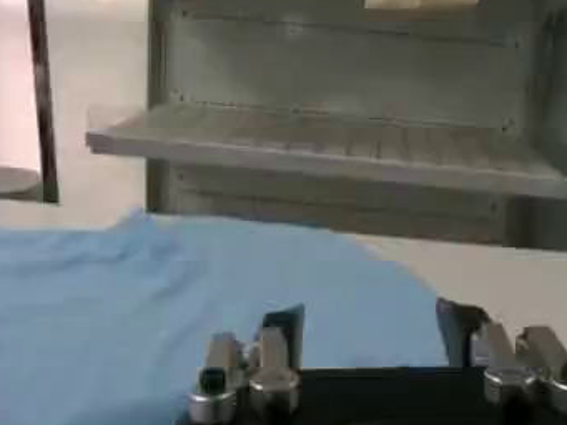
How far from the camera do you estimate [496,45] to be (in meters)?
1.21

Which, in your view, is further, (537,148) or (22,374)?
(537,148)

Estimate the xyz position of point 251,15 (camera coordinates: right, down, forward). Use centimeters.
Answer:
(-6.9, -45.7, 129.4)

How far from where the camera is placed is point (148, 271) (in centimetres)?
39.5

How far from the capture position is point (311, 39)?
4.216 feet

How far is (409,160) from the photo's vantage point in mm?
991

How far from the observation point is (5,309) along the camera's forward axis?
343mm

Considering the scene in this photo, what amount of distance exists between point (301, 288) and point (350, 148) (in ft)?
2.31

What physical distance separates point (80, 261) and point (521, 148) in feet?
3.26

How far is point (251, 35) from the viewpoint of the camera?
1308 mm

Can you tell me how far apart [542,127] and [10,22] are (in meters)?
1.47

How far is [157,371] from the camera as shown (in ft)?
0.94

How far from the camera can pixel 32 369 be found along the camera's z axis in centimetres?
28.8

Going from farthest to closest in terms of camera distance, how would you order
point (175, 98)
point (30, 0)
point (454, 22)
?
point (175, 98)
point (454, 22)
point (30, 0)

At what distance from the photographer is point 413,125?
1280 mm

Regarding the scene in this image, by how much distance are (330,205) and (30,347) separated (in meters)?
1.08

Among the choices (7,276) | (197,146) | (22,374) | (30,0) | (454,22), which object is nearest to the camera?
(22,374)

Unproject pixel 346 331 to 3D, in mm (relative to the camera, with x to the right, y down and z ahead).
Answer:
(38, 70, 325)

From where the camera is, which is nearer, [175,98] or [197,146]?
[197,146]

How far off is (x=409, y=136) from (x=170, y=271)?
2.861 feet

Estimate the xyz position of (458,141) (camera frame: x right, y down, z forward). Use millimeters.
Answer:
(379, -153, 1154)

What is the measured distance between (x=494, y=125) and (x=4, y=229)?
3.638 ft

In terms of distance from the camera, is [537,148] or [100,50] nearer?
[537,148]
